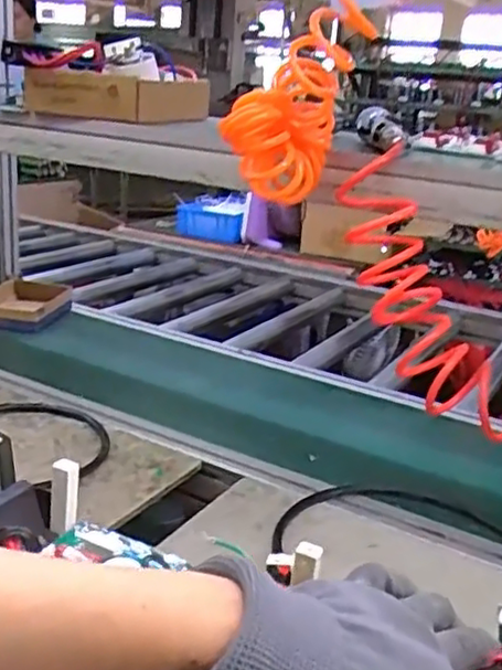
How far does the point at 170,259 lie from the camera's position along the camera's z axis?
2.01m

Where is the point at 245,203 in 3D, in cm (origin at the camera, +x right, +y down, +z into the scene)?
(-1.6, -37.9, 209.8)

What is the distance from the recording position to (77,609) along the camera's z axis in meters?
0.23

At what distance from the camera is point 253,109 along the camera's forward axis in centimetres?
69.4

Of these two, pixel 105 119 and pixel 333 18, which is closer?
pixel 333 18

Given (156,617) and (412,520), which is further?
(412,520)

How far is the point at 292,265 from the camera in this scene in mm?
1950

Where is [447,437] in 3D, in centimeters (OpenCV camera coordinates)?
(28.6, 15.0, 106.4)

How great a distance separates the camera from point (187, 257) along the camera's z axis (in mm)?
1999

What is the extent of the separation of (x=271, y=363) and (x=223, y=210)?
0.93 metres

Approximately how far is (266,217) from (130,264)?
1.334ft

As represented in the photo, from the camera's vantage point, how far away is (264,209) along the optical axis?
81.47 inches

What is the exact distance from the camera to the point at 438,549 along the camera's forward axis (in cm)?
79.9

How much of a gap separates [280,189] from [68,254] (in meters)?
1.37

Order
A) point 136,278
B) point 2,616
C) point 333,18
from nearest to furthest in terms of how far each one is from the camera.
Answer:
1. point 2,616
2. point 333,18
3. point 136,278

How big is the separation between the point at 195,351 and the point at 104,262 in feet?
2.56

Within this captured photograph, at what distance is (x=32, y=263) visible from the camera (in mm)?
1894

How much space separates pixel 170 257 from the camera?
201.4 centimetres

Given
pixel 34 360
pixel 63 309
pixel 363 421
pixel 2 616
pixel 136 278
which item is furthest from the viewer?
pixel 136 278

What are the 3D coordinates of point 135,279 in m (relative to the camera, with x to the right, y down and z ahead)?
(-0.300, -0.143, 1.881)

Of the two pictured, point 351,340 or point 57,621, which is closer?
point 57,621

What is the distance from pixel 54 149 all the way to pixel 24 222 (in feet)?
4.65

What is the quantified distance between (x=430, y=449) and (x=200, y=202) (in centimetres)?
131.7
